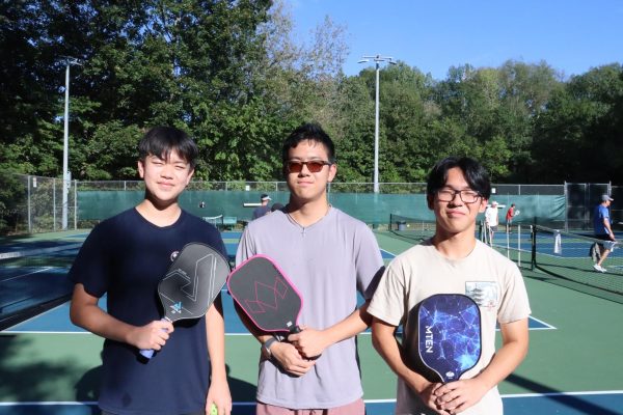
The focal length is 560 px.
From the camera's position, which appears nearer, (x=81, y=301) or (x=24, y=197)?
(x=81, y=301)

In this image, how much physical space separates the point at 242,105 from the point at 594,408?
31365 mm

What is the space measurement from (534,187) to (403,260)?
3116cm

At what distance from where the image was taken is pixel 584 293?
10.9 m

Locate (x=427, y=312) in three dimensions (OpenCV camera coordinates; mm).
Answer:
(472, 430, 2268)

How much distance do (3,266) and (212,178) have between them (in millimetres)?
20996

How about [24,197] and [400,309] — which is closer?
[400,309]

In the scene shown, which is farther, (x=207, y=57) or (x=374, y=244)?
(x=207, y=57)

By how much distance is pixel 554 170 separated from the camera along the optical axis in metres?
42.7

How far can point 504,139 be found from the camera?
158 feet

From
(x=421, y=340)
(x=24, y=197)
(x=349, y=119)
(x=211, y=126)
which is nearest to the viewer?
(x=421, y=340)

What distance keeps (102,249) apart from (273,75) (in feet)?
114

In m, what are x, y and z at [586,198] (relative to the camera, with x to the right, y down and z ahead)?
(14.84, -0.48, 30.03)

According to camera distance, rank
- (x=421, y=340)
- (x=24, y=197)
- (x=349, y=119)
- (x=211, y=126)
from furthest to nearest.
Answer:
(x=349, y=119), (x=211, y=126), (x=24, y=197), (x=421, y=340)

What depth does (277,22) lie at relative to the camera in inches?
1468

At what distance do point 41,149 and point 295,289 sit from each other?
3242 centimetres

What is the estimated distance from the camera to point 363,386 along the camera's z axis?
5406 millimetres

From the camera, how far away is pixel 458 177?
2453 millimetres

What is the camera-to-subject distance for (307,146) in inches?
103

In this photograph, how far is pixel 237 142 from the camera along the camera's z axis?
108ft

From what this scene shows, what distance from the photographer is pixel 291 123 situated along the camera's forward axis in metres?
34.2

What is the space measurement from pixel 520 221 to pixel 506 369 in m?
28.9

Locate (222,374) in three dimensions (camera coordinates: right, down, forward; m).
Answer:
(-0.39, 0.74, 2.45)
